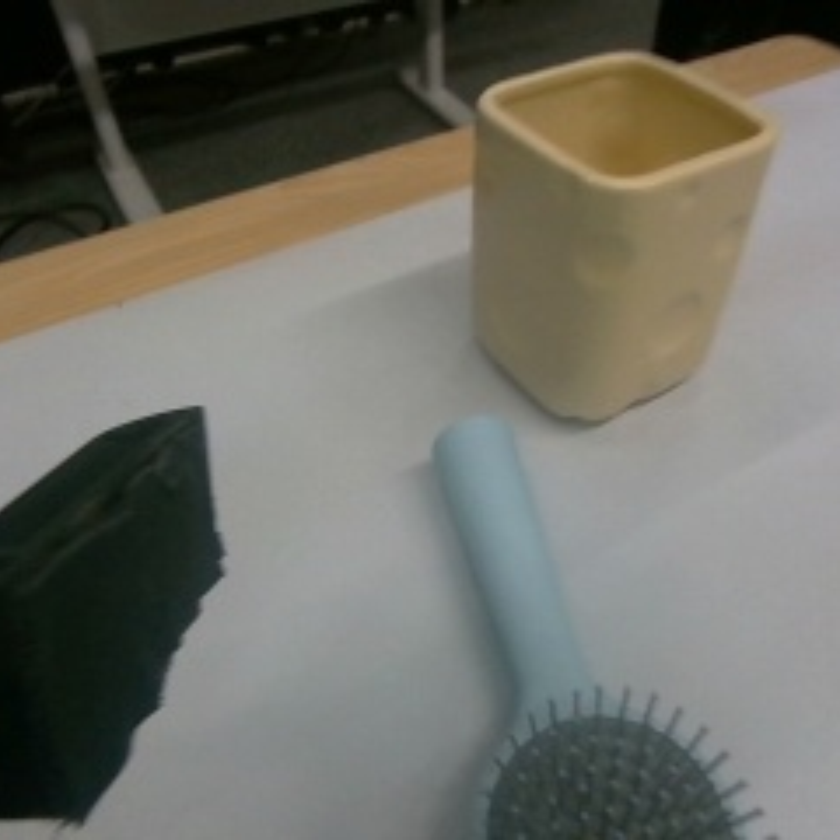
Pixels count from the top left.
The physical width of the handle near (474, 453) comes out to 25 millimeters.
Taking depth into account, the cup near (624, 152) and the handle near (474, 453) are 141 millimeters apart.
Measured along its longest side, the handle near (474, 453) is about 99 millimeters.
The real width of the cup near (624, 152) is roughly 101 millimeters.
